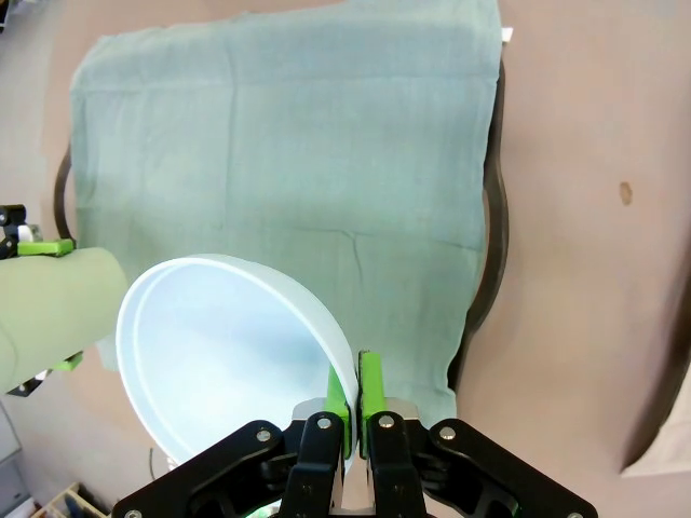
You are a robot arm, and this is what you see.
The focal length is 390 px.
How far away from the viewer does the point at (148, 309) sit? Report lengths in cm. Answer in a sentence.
From the lens, the point at (148, 309) is about 16.1 cm away.
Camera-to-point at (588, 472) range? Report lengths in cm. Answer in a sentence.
The range from the camera to the point at (588, 472) is 26.6 cm.
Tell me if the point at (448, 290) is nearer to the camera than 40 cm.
yes
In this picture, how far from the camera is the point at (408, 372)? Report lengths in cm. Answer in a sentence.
Relative to the camera, the point at (408, 372) sits at a depth of 28.1 cm.
